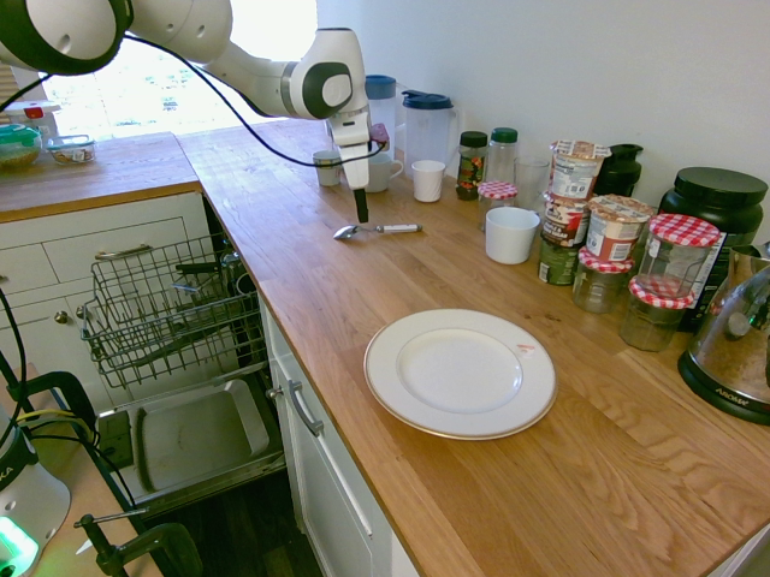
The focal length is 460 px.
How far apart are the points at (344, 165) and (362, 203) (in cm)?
10.8
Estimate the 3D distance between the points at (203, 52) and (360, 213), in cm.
41.9
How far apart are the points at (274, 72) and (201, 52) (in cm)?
19.0
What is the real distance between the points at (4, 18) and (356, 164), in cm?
51.4
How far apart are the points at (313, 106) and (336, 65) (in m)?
0.078
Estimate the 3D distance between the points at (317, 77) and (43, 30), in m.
0.392
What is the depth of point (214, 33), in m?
0.563
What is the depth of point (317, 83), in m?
0.721
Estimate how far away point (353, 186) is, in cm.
84.6
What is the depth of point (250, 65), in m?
0.756
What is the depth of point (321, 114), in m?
0.754
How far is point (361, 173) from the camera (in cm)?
83.2
